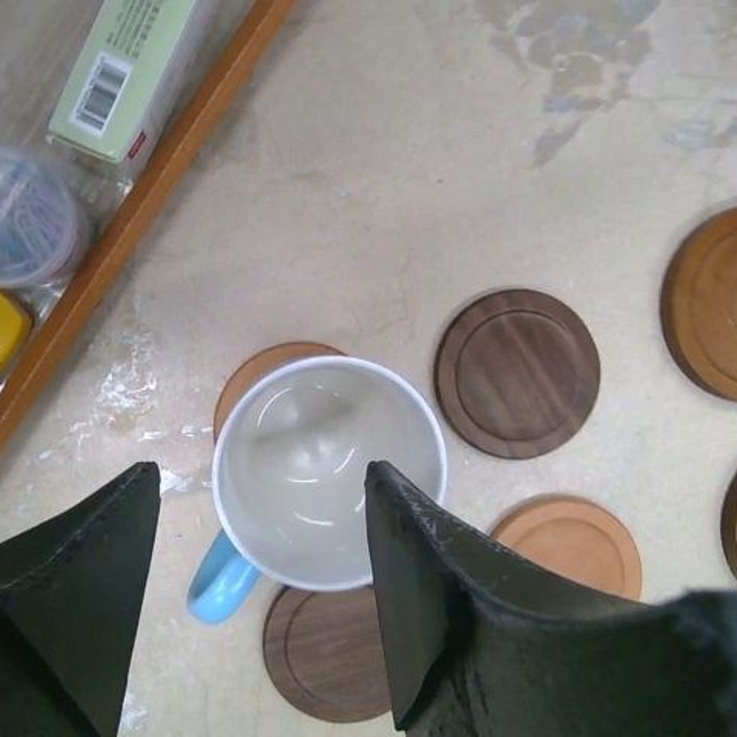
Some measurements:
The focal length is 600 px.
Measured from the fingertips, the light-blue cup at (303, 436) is 0.157 m away.
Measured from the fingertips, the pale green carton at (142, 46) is 0.197 m away.
